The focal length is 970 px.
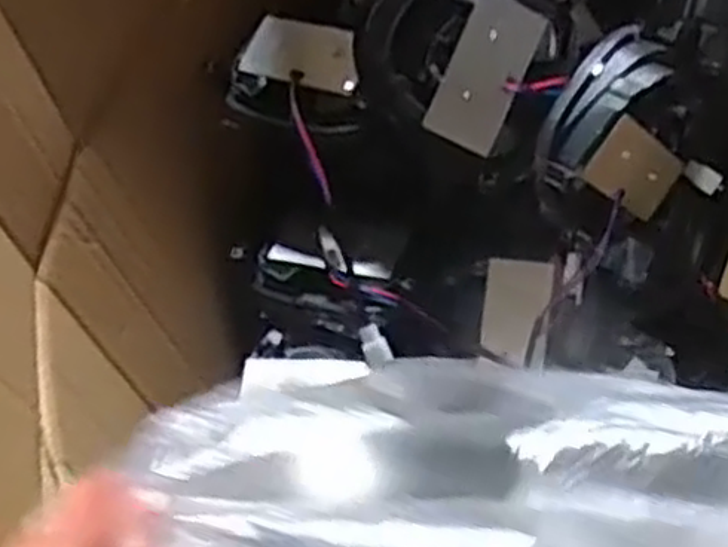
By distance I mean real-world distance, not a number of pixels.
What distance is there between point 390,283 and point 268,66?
18.7 cm

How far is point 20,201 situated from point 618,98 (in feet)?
1.197

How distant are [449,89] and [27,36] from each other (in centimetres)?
25.3

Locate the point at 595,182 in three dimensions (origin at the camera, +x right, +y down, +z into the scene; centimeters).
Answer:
(15.5, -6.1, 64.8)

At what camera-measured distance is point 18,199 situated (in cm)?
57.0

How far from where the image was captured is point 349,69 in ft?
2.362

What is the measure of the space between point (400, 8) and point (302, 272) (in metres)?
0.205

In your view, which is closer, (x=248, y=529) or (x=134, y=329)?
(x=248, y=529)

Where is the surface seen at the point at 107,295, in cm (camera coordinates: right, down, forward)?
(-16.0, 1.5, 64.7)

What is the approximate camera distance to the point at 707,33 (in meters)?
0.700

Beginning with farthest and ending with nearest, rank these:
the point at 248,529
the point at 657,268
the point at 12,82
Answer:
the point at 657,268, the point at 12,82, the point at 248,529

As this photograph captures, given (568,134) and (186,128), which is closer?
(568,134)

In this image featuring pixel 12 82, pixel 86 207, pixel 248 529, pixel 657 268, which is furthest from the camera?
pixel 657 268

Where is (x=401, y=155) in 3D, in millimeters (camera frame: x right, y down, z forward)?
(29, -85, 720)

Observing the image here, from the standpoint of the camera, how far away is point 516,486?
32.9 cm

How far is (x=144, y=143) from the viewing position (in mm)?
692

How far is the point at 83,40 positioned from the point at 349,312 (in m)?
0.247

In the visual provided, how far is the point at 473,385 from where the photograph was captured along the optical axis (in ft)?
1.251

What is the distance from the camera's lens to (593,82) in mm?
642

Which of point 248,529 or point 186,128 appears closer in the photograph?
point 248,529

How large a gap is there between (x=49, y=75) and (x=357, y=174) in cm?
21.4

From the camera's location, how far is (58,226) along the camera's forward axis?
0.607 meters

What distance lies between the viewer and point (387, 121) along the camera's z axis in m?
0.700
